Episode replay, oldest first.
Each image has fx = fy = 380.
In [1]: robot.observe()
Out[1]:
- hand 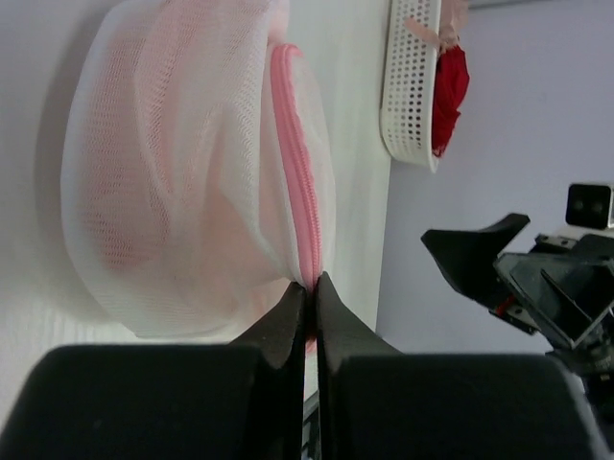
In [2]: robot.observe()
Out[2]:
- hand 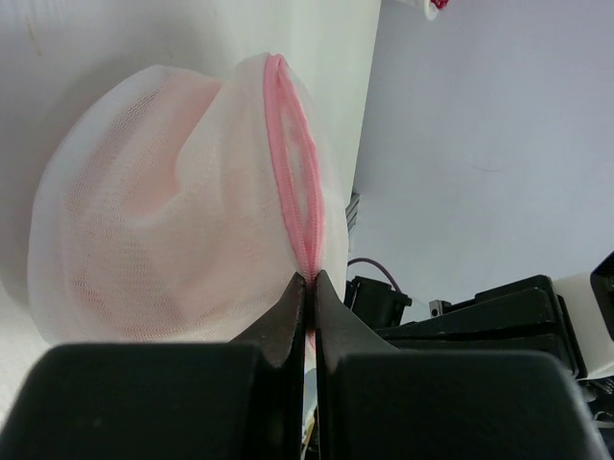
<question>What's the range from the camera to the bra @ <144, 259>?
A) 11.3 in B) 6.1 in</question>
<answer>B)</answer>
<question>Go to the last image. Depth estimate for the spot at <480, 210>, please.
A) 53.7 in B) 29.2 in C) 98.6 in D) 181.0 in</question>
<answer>B)</answer>
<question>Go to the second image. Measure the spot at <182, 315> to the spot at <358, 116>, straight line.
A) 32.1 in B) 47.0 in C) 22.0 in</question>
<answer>C)</answer>
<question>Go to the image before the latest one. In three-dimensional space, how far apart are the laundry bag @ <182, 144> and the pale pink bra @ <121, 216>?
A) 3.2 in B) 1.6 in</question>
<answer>B)</answer>
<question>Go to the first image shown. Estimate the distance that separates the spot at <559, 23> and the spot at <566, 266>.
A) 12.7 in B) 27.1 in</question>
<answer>B)</answer>
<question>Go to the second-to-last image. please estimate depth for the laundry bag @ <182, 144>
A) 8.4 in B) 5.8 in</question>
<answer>B)</answer>
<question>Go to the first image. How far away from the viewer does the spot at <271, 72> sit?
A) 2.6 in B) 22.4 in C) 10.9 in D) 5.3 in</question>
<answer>D)</answer>
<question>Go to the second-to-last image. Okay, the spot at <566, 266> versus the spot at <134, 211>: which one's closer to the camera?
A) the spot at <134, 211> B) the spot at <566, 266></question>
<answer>A)</answer>
